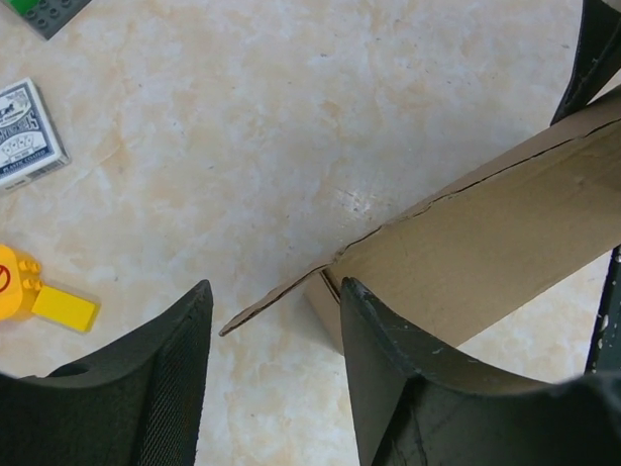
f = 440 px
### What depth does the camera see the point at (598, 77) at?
7.7 inches

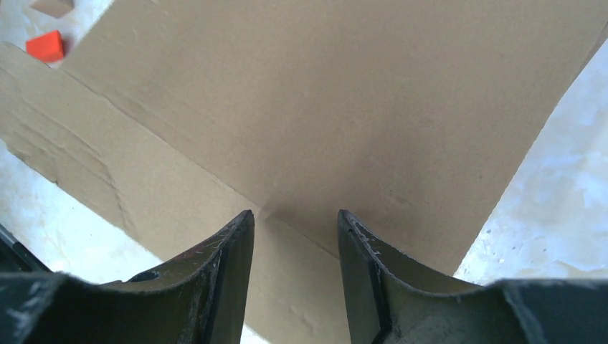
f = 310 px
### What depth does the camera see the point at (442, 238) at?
6.1 inches

